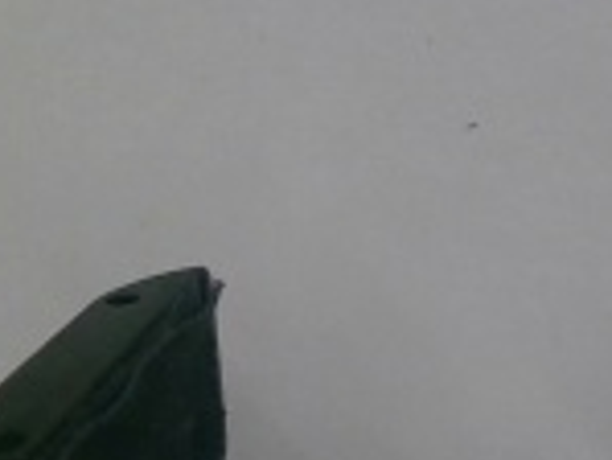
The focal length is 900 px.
Tell me the distance from the camera to pixel 560,326. No need to be exact.
0.15 m
closer to camera: pixel 211,240 or pixel 568,108?
pixel 211,240
Which object lies further away from the lens, pixel 544,437 or pixel 273,112?
pixel 273,112
Distance of pixel 154,117 from the lens? No need to be exact.
0.17 m
Compute the depth of pixel 412,14 in camera coordinates. No need to be exact.
0.21 m
How far is pixel 560,326 located from pixel 568,108? No need to be exact.
0.06 m
